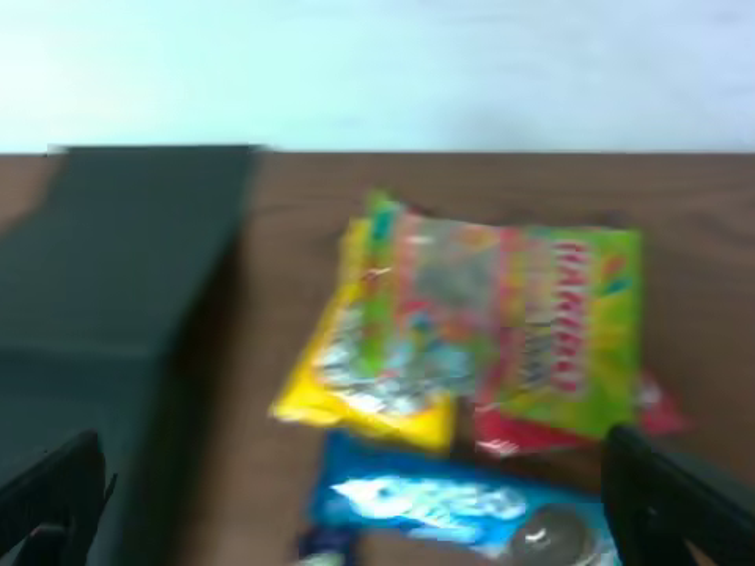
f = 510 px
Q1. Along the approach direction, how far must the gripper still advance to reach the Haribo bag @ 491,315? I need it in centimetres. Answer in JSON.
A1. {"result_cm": 21.6}

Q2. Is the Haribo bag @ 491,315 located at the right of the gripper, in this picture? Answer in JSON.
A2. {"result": true}

